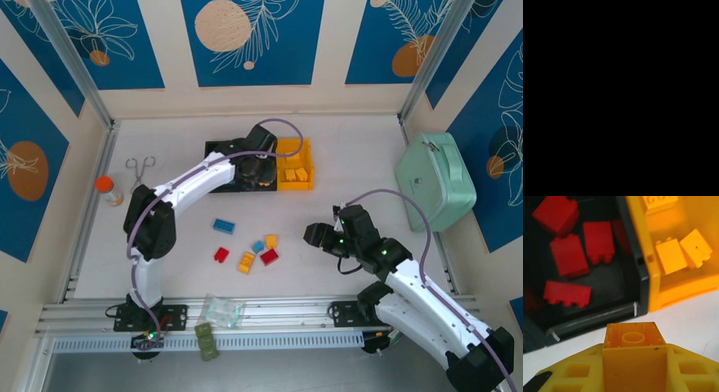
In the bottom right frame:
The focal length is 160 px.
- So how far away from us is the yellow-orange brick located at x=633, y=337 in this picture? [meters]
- 0.086 m
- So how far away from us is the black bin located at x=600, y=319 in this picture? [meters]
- 0.178 m
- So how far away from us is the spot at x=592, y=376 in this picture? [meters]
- 0.061 m
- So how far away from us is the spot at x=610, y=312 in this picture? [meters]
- 0.176 m
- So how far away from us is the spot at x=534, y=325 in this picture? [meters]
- 0.148 m
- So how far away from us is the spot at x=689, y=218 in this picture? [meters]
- 0.228 m
